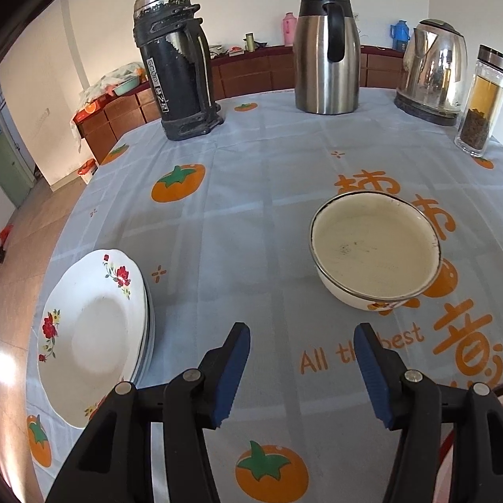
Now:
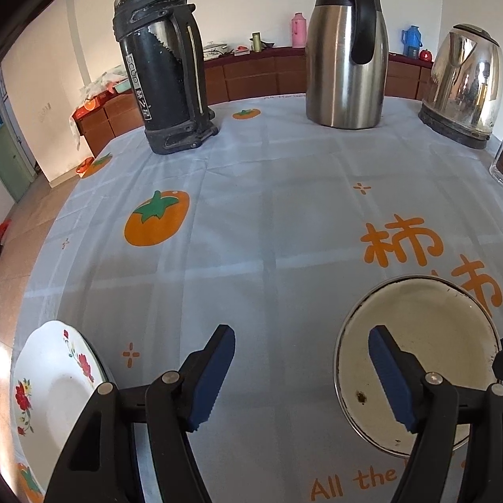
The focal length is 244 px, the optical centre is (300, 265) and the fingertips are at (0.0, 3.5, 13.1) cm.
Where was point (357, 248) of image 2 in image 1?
[332, 190]
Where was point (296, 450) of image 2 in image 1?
[288, 325]
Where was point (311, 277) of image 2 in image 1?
[298, 209]
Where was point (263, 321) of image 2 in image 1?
[263, 237]
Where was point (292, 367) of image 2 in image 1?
[284, 264]
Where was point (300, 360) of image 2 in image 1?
[290, 259]
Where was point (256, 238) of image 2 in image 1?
[257, 188]
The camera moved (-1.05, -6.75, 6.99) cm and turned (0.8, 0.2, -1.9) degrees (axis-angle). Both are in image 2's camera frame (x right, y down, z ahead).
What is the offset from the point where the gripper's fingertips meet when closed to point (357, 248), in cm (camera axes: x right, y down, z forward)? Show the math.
Same point in image 1: (332, 190)
Lens distortion: too large to triangulate
Depth by eye ≈ 20.6 cm
Right of the camera = (x - centre x) × depth / focal length = (357 - 300) × 20.6 / 244 = 4.8 cm
Down from the camera = (y - centre y) × depth / focal length = (248 - 265) × 20.6 / 244 = -1.4 cm
Offset = (right, down, depth) - fingertips = (4.8, -1.4, 20.6) - (0.0, 3.5, 13.1) = (4.8, -4.9, 7.5) cm
Between the fingers? no
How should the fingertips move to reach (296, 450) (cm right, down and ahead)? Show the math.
Same point in image 1: (288, 325)
Lens distortion: too large to triangulate
Depth by eye ≈ 12.2 cm
Right of the camera ≈ -0.2 cm
Down from the camera ≈ 11.8 cm
Offset = (right, down, depth) - fingertips = (-0.2, 11.8, 12.2) - (0.0, 3.5, 13.1) = (-0.2, 8.3, -0.9) cm
Between the fingers? no
